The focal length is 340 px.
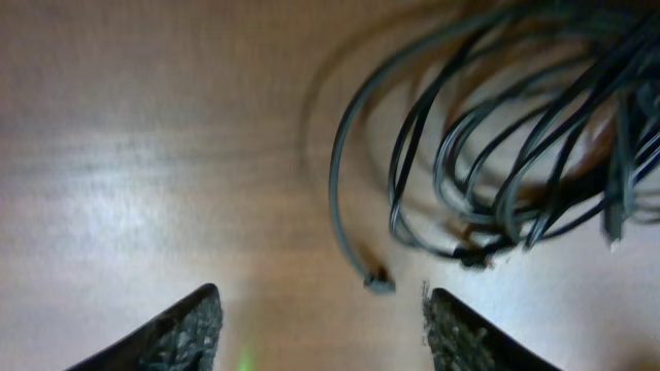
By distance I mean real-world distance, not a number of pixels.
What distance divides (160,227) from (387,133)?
0.134 m

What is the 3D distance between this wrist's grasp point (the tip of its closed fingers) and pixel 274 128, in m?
0.084

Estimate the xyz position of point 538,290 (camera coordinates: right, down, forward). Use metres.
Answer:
(0.149, 0.074, 0.237)

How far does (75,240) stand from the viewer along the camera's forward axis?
19.1 cm

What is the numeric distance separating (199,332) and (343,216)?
115mm

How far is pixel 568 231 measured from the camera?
0.654 ft

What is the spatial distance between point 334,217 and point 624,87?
145mm

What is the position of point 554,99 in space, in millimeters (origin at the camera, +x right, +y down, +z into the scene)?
(98, -38, 145)

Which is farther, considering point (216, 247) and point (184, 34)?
point (216, 247)

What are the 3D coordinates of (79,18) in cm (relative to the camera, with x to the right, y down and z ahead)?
(-9.1, -6.1, 12.0)

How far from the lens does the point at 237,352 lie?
28.1cm

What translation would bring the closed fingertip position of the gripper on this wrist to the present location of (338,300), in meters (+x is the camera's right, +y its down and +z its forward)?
(0.007, 0.047, 0.141)

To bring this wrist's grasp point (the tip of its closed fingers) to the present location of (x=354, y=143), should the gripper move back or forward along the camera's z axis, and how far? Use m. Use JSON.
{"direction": "forward", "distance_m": 0.061}

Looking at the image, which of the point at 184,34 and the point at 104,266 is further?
the point at 104,266

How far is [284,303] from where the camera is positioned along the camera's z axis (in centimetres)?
23.7

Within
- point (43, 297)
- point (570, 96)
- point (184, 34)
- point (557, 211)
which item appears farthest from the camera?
point (43, 297)

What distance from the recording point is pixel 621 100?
0.146m

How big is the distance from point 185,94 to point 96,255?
0.422ft

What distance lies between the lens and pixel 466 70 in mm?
136

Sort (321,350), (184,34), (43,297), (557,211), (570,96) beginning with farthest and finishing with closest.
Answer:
(321,350)
(43,297)
(557,211)
(570,96)
(184,34)

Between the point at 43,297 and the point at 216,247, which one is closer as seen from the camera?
the point at 216,247

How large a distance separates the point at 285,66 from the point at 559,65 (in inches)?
4.41

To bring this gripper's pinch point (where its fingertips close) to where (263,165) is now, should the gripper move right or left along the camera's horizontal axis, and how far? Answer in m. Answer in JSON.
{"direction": "left", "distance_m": 0.032}

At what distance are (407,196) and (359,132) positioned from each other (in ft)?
0.157

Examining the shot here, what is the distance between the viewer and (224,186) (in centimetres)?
17.0

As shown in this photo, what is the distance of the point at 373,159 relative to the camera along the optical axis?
6.38 inches

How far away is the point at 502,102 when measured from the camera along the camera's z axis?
14.5cm
